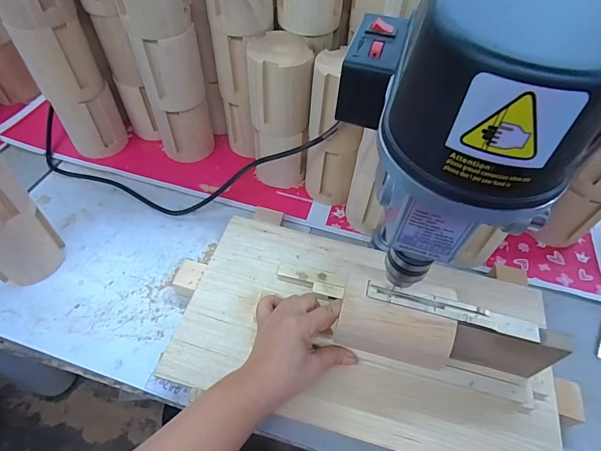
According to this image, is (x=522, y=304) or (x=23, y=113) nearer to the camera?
(x=522, y=304)

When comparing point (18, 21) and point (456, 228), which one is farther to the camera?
point (18, 21)

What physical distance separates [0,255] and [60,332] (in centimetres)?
10.6

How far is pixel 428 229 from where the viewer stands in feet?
0.743

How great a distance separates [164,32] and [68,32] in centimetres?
13.2

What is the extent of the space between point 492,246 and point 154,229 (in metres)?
0.437

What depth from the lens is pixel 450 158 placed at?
15.8cm

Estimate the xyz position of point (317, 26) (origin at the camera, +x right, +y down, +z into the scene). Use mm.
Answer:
(19, -231, 432)

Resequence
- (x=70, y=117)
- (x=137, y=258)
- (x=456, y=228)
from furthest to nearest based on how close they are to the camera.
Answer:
(x=70, y=117)
(x=137, y=258)
(x=456, y=228)

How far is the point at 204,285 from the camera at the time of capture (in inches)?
16.81

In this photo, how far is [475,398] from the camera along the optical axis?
358mm

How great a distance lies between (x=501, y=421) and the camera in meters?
0.352

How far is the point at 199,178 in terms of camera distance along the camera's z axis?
1.879 feet

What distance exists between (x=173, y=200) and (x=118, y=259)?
11.4 centimetres

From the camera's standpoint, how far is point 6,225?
15.30 inches

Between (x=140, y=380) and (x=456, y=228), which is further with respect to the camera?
(x=140, y=380)

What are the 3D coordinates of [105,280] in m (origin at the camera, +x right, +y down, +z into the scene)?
(-0.240, 0.068, 0.458)

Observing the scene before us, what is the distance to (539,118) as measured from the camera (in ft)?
0.443

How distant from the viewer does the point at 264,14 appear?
0.438 meters

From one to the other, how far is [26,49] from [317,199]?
0.414 metres

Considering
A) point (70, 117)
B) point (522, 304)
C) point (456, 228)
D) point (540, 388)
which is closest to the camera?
point (456, 228)

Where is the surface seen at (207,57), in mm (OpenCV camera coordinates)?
(-129, -233, 516)

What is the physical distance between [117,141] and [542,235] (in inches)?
25.63
